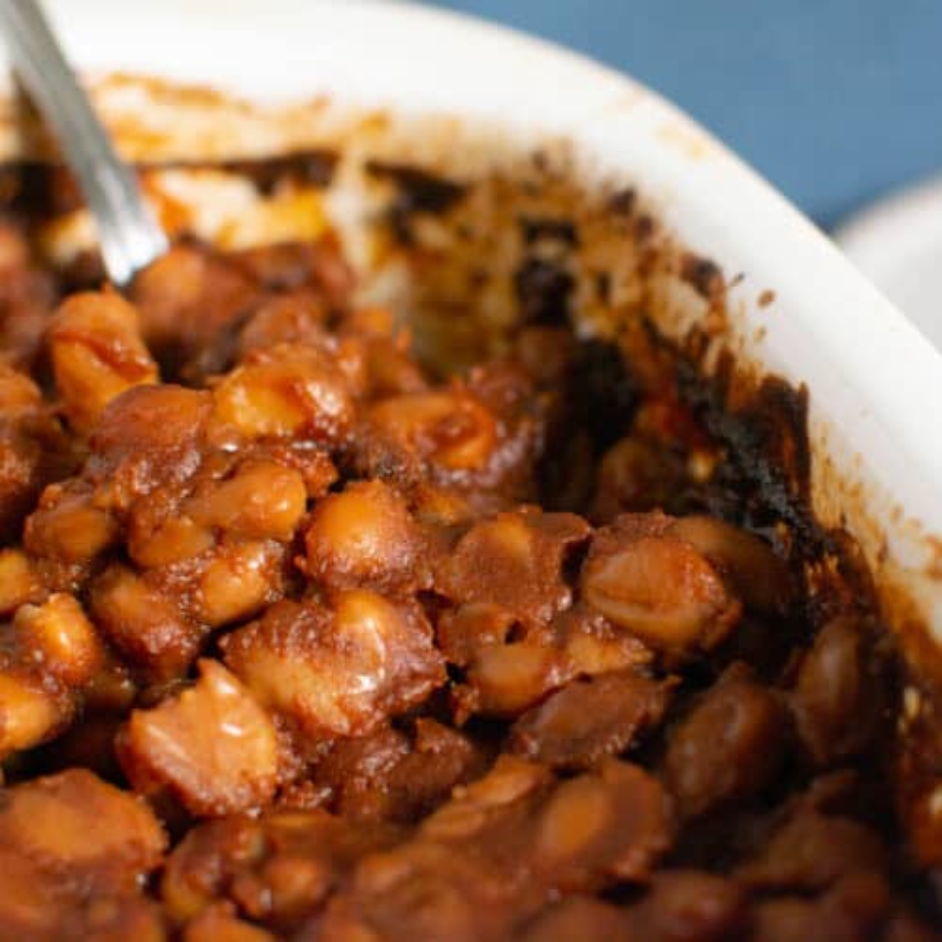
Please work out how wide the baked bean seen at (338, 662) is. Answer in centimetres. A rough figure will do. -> Maybe 1 centimetre.
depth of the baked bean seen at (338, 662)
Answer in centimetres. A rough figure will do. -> Estimated at 18 centimetres.
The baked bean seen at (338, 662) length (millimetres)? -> Roughly 18 millimetres.
